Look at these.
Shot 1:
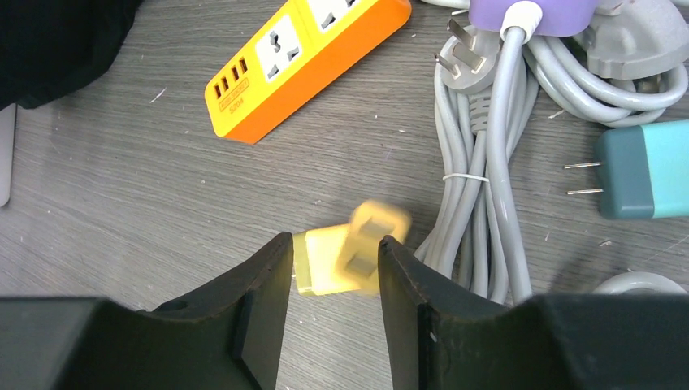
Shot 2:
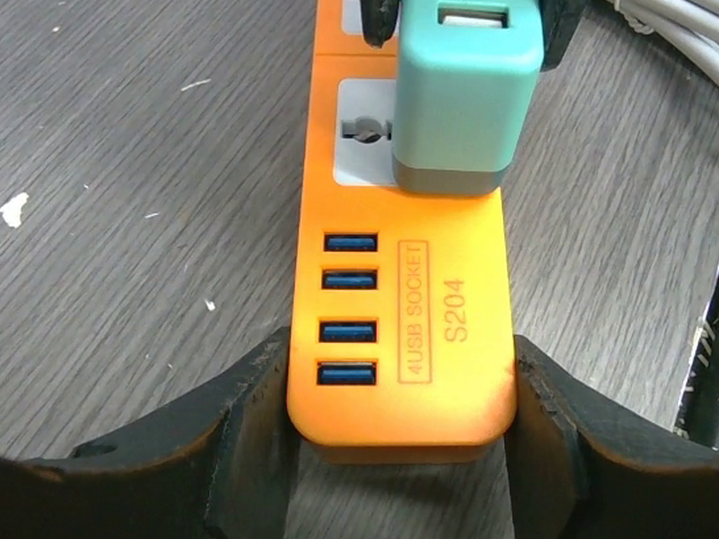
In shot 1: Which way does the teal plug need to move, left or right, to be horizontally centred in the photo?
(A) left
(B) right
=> (A) left
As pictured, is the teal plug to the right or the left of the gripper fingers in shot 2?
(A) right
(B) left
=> (A) right
